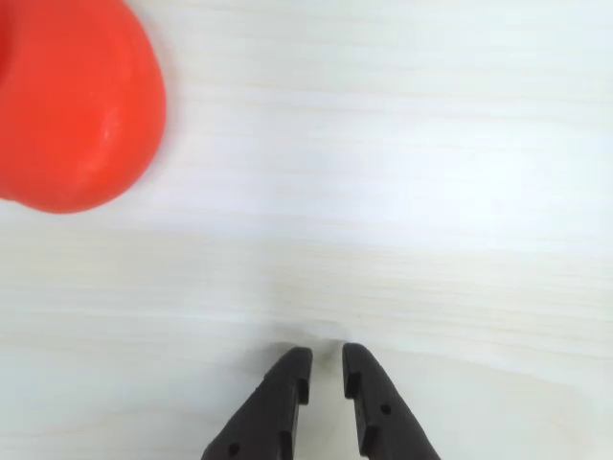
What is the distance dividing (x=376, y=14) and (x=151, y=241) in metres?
0.12

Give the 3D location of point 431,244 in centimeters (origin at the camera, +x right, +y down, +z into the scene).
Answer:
(5.6, -0.3, 12.3)

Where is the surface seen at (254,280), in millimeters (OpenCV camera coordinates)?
(-10, 11, 127)

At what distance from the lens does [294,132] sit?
124 mm

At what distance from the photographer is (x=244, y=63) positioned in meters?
0.12

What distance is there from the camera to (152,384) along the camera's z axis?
131 millimetres

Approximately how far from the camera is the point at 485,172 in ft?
0.40

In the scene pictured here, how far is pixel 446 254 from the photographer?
0.403 ft

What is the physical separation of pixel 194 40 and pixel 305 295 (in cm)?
10.4

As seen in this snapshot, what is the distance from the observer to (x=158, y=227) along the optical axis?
0.13 metres

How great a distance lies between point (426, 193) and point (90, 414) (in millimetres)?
156

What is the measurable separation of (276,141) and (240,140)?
1.3 cm

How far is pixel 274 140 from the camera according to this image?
0.12 m

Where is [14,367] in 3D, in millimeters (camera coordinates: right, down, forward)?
(-107, 47, 133)

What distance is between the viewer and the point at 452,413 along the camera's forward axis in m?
0.13

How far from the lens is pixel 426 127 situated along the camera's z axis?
122mm

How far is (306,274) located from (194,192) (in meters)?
0.05

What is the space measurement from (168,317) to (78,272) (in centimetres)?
3.9
